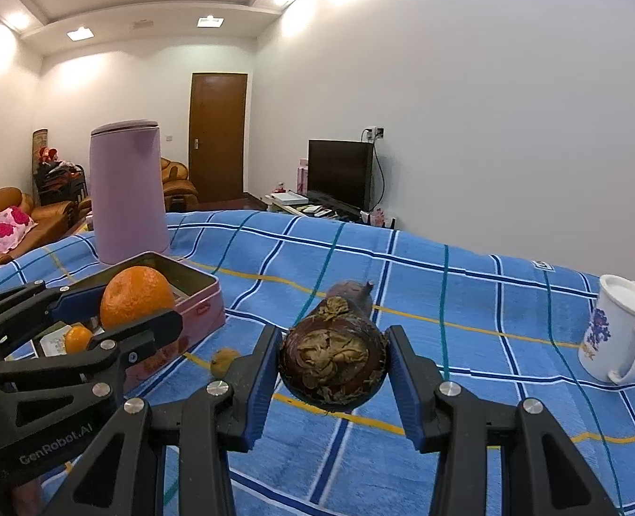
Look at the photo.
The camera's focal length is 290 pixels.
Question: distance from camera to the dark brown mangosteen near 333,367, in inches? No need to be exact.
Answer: 4 in or so.

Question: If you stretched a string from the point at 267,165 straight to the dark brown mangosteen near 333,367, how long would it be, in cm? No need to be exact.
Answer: I get 372 cm.

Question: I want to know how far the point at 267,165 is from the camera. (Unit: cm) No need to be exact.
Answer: Close to 355 cm.

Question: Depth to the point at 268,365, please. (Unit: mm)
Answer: Looks like 94 mm.

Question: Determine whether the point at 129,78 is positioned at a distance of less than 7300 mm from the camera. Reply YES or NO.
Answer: YES

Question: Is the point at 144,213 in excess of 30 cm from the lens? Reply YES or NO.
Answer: YES

